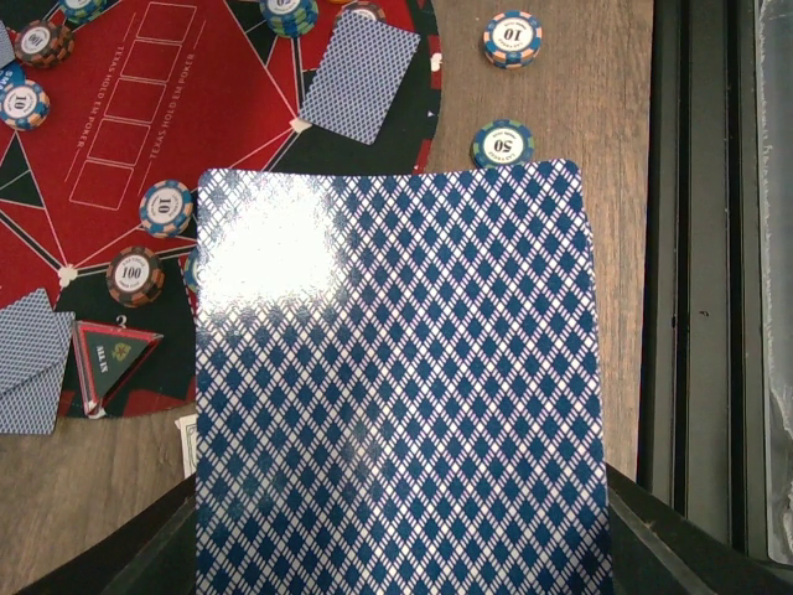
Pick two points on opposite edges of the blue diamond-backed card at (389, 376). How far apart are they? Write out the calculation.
Actual size: about 6.0 cm
Edges: (197, 376), (597, 376)
Apparent size = 597 - 197 = 400 px
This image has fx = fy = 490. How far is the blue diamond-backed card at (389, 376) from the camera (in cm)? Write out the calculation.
Distance = focal length * actual size / apparent size = 490 * 6.0 / 400 = 7.3 cm
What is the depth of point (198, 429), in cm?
7.0
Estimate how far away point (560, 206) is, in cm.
7.7
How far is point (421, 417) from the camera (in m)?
0.072
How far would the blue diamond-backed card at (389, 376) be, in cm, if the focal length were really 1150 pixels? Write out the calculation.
Distance = focal length * actual size / apparent size = 1150 * 6.0 / 400 = 17.2 cm
